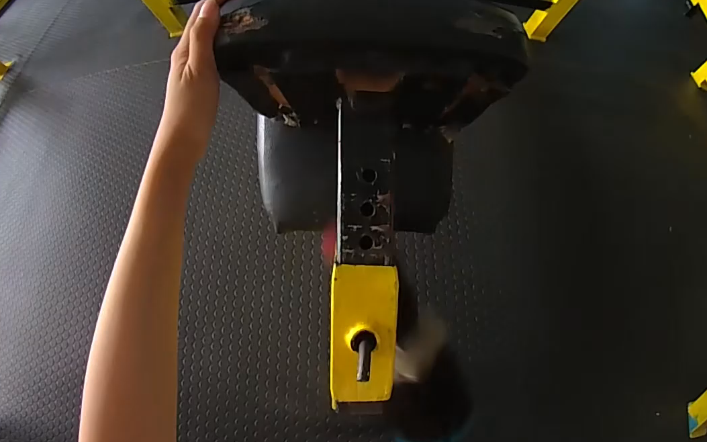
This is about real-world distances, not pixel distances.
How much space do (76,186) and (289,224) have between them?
0.832m

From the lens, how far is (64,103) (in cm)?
117.2

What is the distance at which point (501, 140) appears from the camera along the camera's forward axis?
103.5 centimetres

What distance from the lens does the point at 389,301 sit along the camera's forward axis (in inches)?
14.34

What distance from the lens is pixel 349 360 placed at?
367 mm

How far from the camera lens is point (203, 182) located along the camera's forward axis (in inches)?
37.30

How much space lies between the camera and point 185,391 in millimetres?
713

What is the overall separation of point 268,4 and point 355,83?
11.8cm

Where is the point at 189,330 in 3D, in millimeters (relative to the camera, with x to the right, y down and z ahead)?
(-331, 216, 769)

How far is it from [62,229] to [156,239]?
937 mm

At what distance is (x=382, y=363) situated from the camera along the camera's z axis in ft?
1.208

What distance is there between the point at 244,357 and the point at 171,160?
59.9 cm

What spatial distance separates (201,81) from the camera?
0.819 feet

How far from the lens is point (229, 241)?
872mm

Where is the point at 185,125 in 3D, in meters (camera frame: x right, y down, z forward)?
(-0.108, -0.065, 0.251)

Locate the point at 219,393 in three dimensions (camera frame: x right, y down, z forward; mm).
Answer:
(-258, 326, 713)

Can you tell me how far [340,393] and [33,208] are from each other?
1.104 metres

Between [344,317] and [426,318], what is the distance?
16.0 cm
